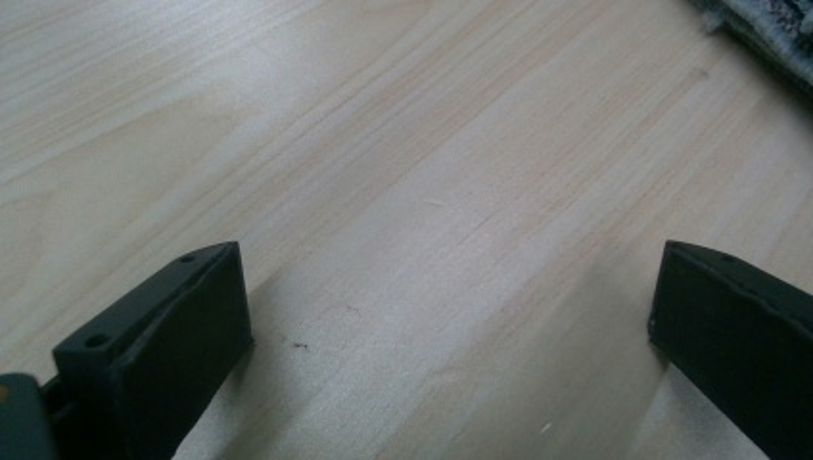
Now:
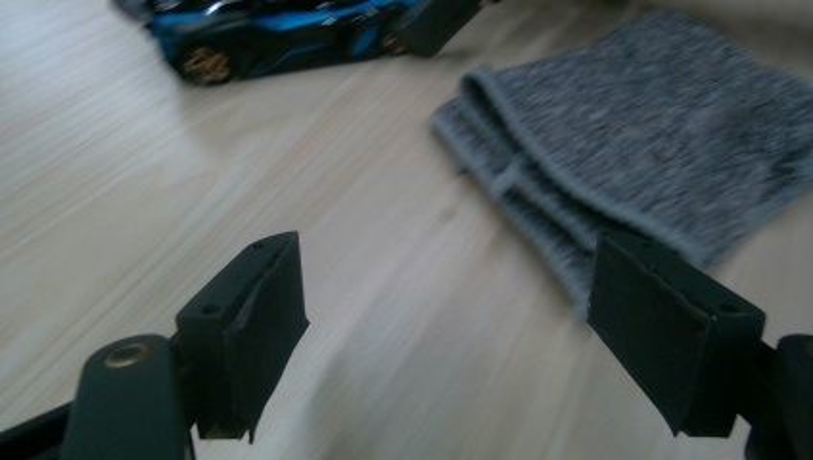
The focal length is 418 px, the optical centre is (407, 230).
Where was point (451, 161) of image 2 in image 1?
[701, 19]
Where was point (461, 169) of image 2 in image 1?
[717, 26]
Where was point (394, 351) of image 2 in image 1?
[648, 200]
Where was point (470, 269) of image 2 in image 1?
[733, 131]
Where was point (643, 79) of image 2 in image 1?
out of view
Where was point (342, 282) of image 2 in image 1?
[581, 124]
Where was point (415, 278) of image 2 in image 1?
[666, 132]
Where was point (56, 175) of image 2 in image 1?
out of view
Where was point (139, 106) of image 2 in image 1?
out of view
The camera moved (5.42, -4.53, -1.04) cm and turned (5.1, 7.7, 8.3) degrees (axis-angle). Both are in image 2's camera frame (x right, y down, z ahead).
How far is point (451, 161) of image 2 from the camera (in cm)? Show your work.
Match in image 1: (701, 19)
Lens distortion: small
Corrected for the turn = (701, 19) rotated by (-5.1, -7.7, -8.3) degrees = (588, 46)
Disparity in x = 588 - 451 = 137 px
Pixels from centre = 588 - 407 = 181 px
Depth = (focal length * move right - pixels from centre * move ahead) / disparity = (418 * 5.42 - 181 * (-1.04)) / 137 = (2265.56 - (-188.24)) / 137 = 2453.8 / 137 = 17.9 cm
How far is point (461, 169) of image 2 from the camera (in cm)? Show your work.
Match in image 1: (717, 26)
Lens distortion: small
Corrected for the turn = (717, 26) rotated by (-5.1, -7.7, -8.3) degrees = (602, 50)
Disparity in x = 602 - 461 = 141 px
Pixels from centre = 602 - 407 = 195 px
Depth = (focal length * move right - pixels from centre * move ahead) / disparity = (418 * 5.42 - 195 * (-1.04)) / 141 = (2265.56 - (-202.8)) / 141 = 2468.36 / 141 = 17.5 cm
